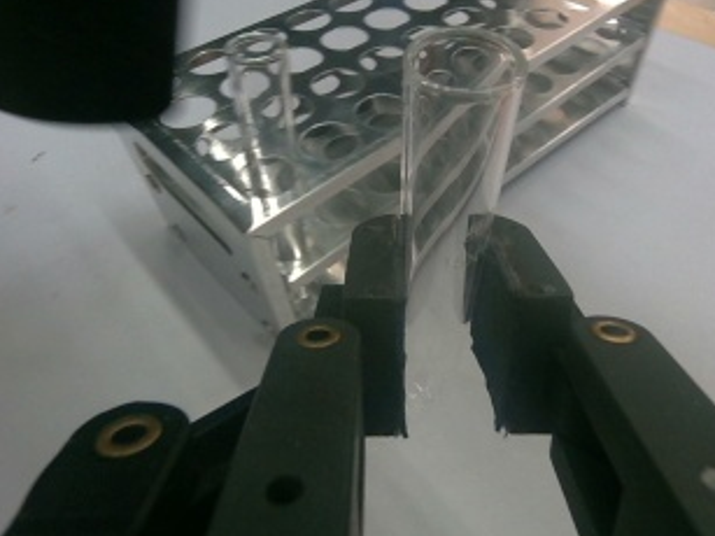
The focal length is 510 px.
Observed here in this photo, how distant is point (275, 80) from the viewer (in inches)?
7.33

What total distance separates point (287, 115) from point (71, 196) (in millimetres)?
155

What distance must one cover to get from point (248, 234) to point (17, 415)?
0.124m

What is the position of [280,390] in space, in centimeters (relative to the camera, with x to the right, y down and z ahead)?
(-0.9, 1.5, 6.3)

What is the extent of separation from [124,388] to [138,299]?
1.62 inches

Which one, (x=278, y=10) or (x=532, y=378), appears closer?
(x=532, y=378)

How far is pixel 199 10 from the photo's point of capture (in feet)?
1.289

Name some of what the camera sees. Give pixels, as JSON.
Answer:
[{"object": "metal rack", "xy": [557, 54]}, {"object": "clear glass test tube", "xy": [462, 134]}]

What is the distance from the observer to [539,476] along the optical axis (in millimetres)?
163

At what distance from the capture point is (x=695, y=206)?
9.06 inches

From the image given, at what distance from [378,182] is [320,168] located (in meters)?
0.036

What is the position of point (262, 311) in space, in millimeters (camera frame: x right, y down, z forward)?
(-34, 16, 189)

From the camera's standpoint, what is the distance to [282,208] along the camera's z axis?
5.83 inches

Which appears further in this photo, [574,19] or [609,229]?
[609,229]

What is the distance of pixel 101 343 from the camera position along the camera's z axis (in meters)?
0.212

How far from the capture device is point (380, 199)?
0.186 m

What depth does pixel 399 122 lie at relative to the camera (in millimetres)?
167

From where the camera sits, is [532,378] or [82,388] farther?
[82,388]
